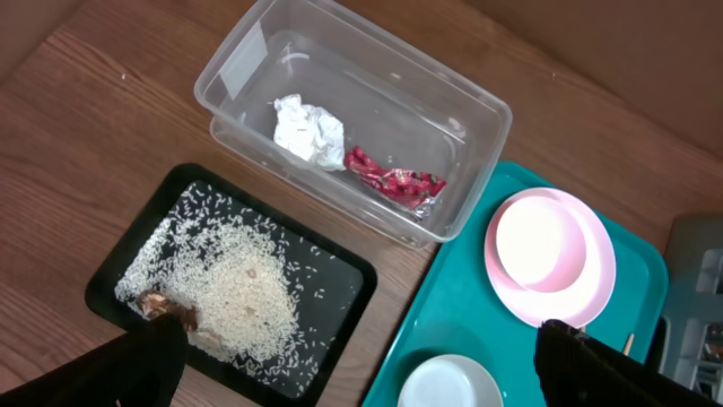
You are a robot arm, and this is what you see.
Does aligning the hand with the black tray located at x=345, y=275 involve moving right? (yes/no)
no

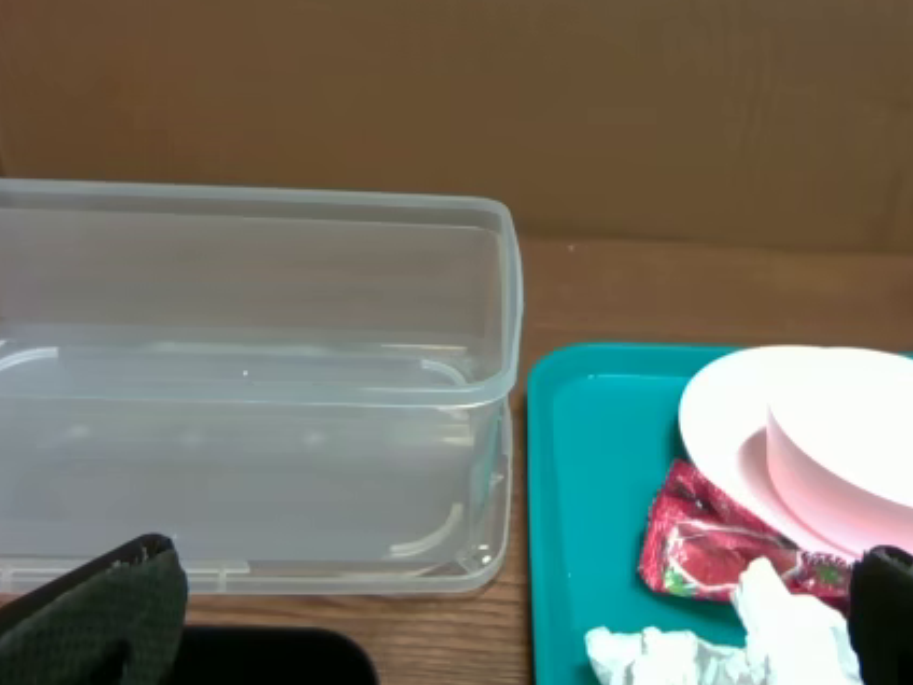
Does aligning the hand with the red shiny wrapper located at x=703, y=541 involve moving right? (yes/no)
yes

